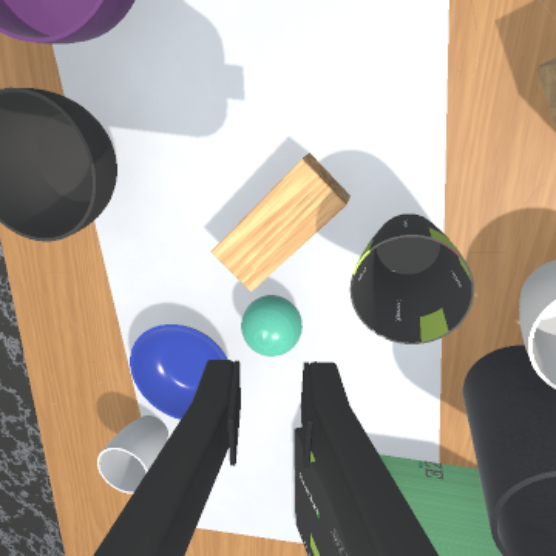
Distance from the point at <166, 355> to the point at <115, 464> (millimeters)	106
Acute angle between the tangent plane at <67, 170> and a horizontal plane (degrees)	0
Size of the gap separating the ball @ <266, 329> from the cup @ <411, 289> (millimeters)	59
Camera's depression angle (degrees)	65
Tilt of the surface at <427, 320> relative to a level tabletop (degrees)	84
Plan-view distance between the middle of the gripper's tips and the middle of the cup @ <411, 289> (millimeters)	45
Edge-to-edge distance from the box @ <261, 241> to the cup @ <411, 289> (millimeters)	24
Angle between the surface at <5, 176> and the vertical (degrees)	15
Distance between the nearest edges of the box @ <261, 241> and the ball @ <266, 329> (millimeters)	8
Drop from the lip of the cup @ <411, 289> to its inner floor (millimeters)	76
